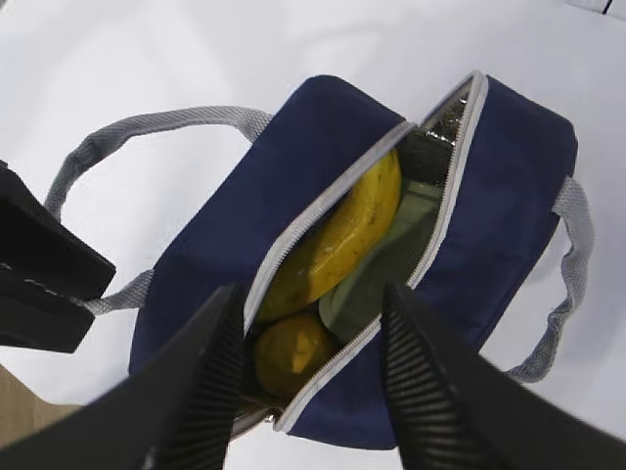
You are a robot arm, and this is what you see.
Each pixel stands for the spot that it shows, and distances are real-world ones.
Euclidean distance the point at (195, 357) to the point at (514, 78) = 453 mm
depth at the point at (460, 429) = 66 mm
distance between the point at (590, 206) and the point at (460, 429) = 407 mm
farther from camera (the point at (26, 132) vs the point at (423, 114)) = the point at (26, 132)
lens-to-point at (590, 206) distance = 411 mm
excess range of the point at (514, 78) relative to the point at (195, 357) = 371 mm
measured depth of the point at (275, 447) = 424 mm
